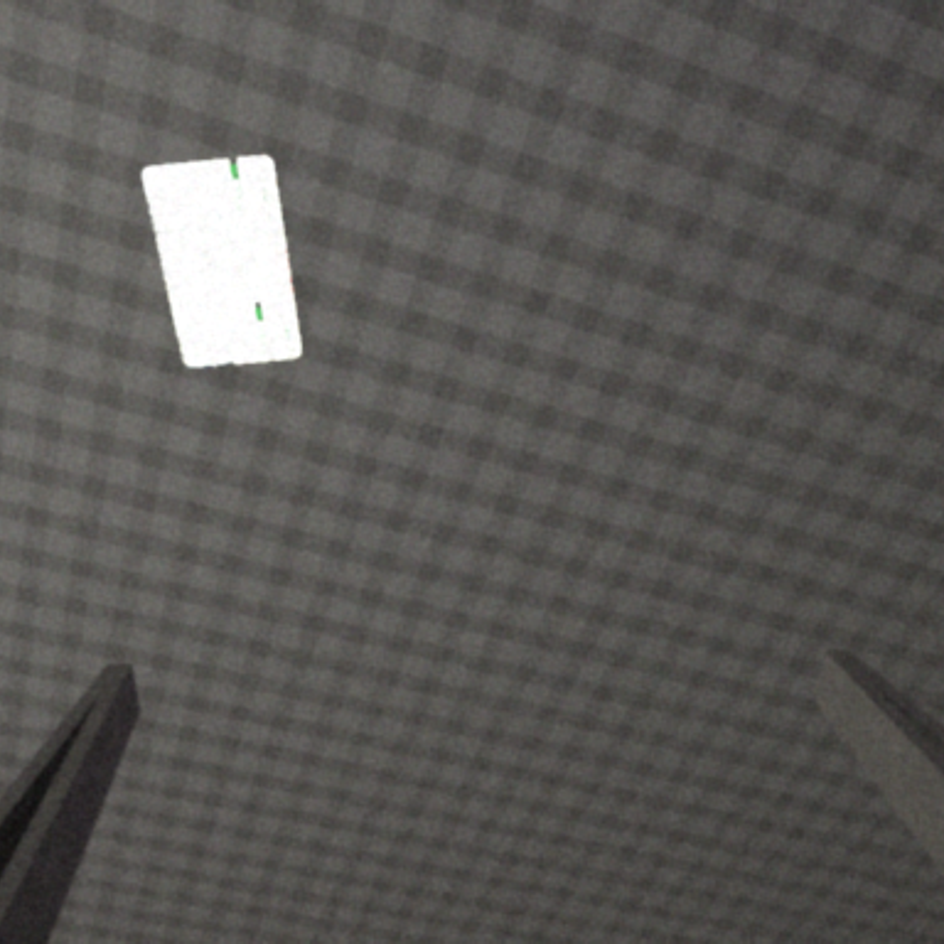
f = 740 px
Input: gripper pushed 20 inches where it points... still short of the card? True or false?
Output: False.
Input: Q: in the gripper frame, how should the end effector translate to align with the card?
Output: Left: 3.1 inches, up: 0.3 inches.
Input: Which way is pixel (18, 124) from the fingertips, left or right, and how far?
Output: Left: 6.1 inches.
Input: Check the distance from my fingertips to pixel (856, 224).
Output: ~13.3 inches.
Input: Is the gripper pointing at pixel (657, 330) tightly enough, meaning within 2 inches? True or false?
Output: False.
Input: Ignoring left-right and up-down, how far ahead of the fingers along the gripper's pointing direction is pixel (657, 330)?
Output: ~10.8 inches.
